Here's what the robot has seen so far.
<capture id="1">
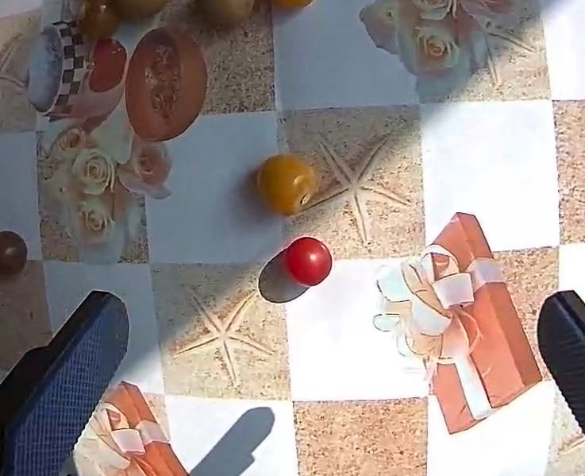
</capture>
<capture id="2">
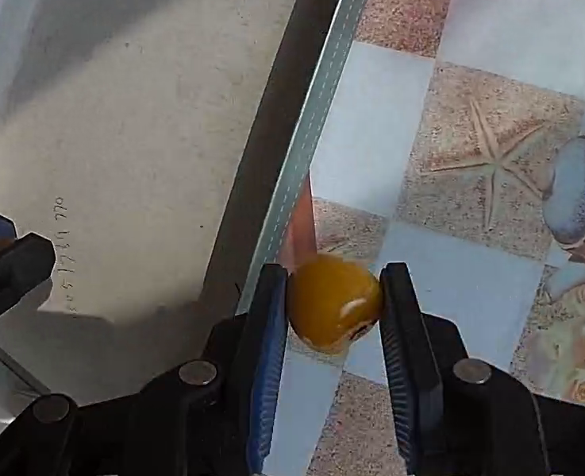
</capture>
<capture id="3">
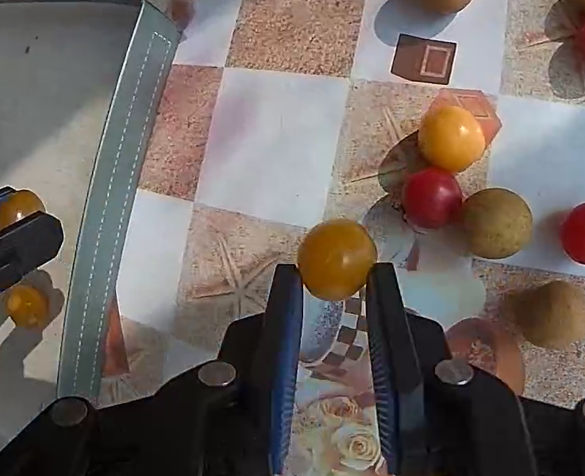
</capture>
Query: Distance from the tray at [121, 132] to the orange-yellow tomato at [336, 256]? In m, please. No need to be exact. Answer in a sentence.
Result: I'd say 0.14 metres.
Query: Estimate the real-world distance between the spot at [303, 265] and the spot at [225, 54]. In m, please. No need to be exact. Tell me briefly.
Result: Best guess: 0.14 metres.
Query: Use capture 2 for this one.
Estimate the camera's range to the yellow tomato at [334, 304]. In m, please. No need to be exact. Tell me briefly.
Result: Roughly 0.11 metres from the viewpoint.
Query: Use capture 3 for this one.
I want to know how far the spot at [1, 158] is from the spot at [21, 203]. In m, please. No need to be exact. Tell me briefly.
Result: Around 0.15 metres, point to point.
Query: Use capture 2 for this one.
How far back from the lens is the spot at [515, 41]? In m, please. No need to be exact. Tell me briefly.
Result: Approximately 0.17 metres.
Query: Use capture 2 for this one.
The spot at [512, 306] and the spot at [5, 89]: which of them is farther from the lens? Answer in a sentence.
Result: The farther one is the spot at [5, 89].
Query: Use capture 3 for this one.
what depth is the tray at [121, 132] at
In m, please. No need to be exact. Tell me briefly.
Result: Depth: 0.21 metres.
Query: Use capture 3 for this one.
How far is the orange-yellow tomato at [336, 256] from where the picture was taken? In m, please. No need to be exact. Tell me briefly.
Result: Roughly 0.12 metres.
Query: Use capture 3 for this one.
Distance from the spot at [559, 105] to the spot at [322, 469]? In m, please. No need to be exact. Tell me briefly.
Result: ~0.18 metres
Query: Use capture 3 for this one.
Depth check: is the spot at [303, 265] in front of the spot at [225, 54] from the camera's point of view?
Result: yes
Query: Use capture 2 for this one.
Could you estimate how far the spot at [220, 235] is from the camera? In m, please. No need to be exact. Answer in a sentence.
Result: I'd say 0.21 metres.
